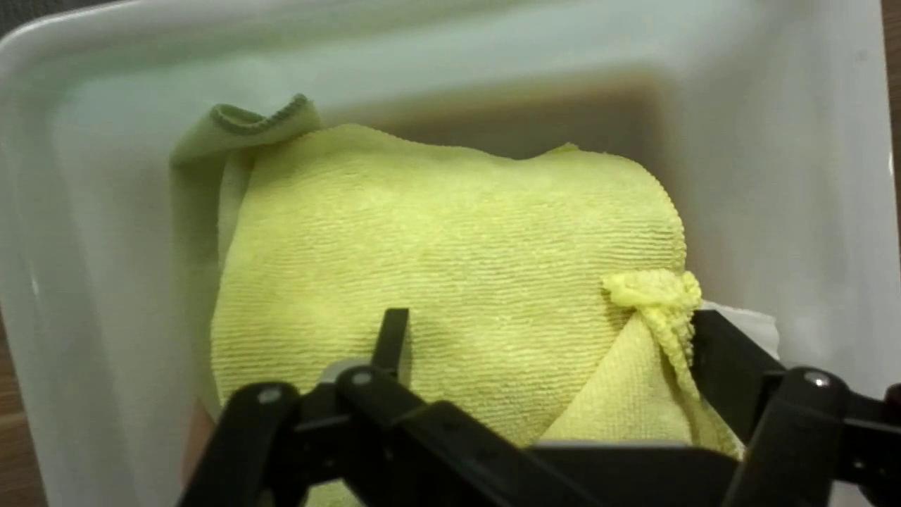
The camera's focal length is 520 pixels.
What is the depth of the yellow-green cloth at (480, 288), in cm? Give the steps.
True span ≈ 15.5 cm
Endpoints: (224, 264), (694, 309)
Apparent span = √((694 - 224)² + (309 - 264)²) = 472 px
Depth = focal length · true span / apparent span = 520 · 15.5 / 472 = 17.1 cm
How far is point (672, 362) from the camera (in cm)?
15.5
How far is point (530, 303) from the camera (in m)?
0.165
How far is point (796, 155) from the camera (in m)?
0.164
